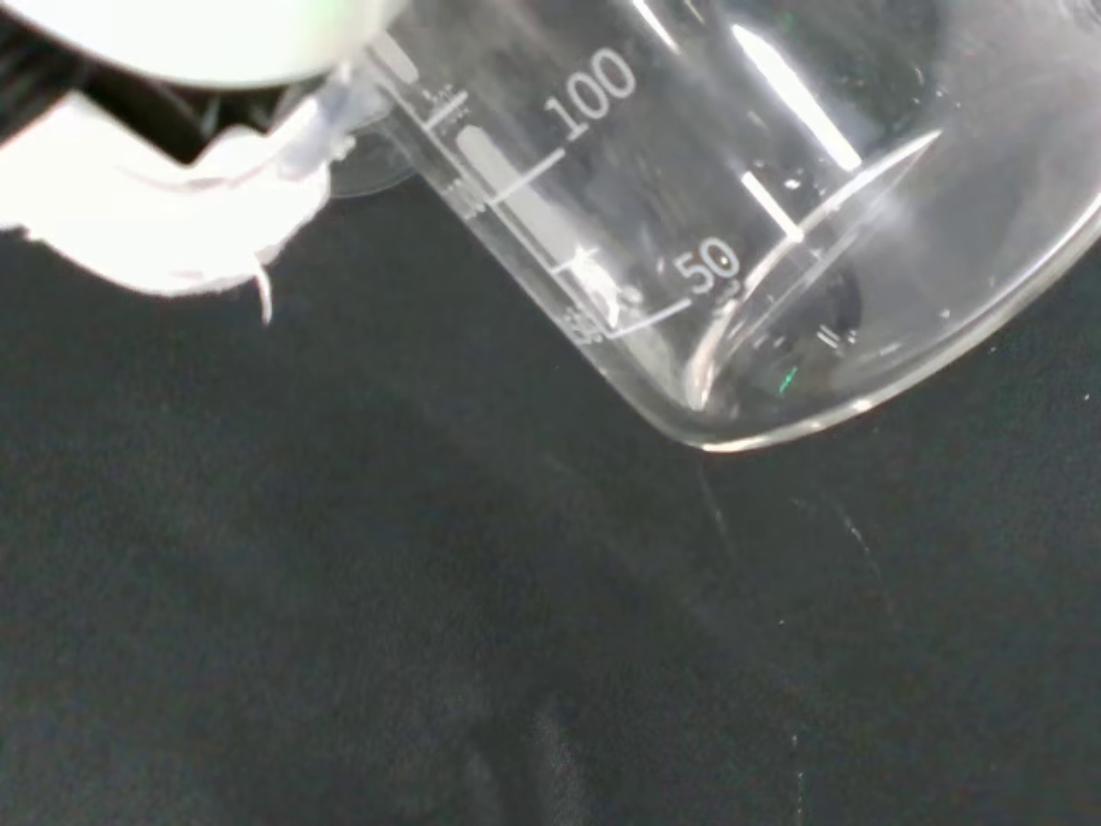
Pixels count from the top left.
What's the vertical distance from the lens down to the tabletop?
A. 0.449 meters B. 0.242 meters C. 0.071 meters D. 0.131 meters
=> B. 0.242 meters
